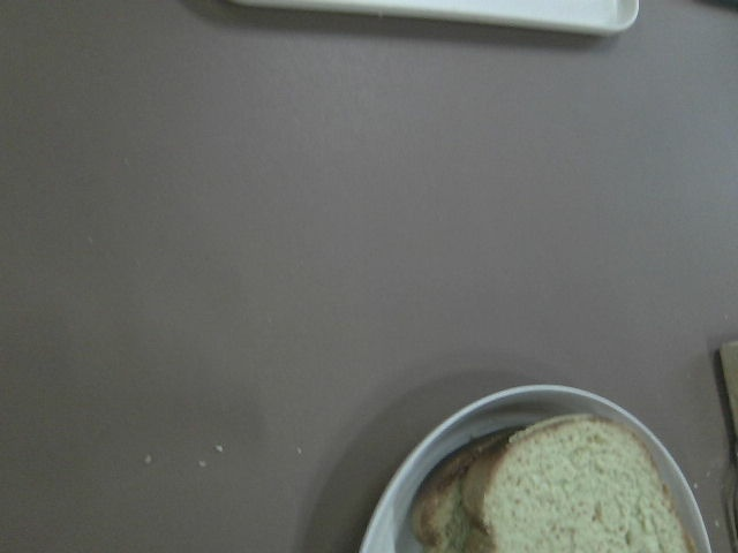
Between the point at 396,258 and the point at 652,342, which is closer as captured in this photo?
the point at 396,258

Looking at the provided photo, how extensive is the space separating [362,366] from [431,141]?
13.4cm

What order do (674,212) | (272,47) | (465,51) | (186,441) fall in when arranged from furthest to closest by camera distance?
1. (674,212)
2. (465,51)
3. (272,47)
4. (186,441)

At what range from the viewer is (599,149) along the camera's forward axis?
350 mm

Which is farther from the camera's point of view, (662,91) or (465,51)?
(662,91)

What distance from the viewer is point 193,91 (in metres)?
0.262

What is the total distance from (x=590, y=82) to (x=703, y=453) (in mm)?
250

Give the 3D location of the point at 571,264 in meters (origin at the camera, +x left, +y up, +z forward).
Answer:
(-0.122, 0.009, 0.324)

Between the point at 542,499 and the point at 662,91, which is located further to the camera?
the point at 662,91

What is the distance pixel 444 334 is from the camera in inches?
11.20

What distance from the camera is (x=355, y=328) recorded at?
26.8cm

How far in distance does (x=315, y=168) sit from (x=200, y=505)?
167 mm

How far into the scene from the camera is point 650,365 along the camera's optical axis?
331 millimetres

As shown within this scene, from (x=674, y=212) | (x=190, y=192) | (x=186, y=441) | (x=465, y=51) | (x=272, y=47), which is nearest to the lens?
(x=186, y=441)

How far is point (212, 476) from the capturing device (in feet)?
0.761

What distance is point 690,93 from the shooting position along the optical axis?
1.296ft

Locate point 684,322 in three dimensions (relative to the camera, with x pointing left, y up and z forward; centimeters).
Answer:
(-20.5, -2.8, 34.8)

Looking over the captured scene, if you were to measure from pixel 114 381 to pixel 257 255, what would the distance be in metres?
0.083

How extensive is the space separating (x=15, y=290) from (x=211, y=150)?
0.342ft

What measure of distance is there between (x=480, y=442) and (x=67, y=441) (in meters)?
0.183

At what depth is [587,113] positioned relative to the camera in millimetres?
353

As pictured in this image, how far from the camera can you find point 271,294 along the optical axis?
0.840 feet

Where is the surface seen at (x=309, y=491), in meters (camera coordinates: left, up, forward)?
(0.027, -0.097, 0.245)
